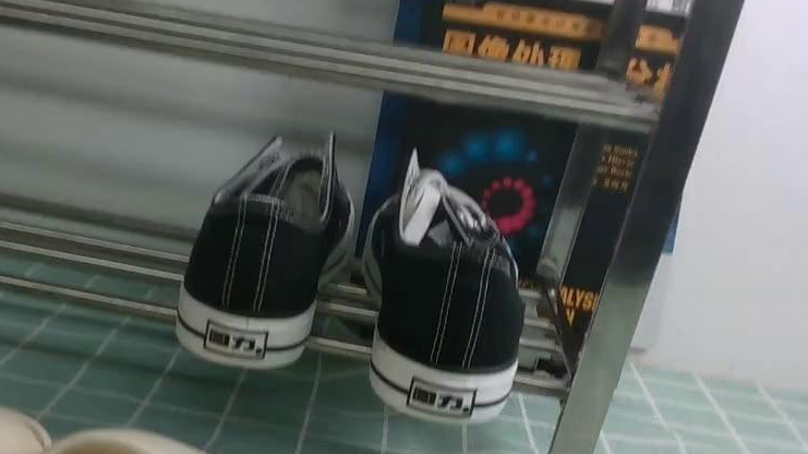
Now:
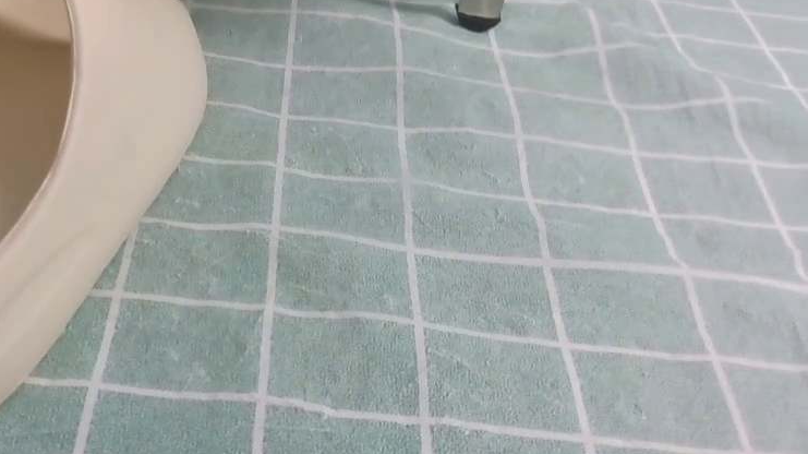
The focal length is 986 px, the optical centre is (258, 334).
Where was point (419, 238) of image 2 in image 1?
out of view
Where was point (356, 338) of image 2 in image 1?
out of view
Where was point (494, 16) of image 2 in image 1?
out of view
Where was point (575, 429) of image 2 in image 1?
out of view
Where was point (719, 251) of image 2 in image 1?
out of view
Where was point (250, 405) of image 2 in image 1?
out of view
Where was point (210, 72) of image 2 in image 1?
out of view
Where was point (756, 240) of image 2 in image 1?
out of view
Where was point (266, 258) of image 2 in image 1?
out of view
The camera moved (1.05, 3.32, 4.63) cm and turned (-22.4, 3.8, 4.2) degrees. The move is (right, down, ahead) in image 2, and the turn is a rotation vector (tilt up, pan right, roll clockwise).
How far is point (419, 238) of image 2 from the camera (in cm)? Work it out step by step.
Match in image 1: out of view, so can't triangulate
Depth by eye ≈ 34.8 cm
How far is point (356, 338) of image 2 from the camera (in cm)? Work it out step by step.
Match in image 1: out of view, so can't triangulate
Depth by eye ≈ 31.0 cm
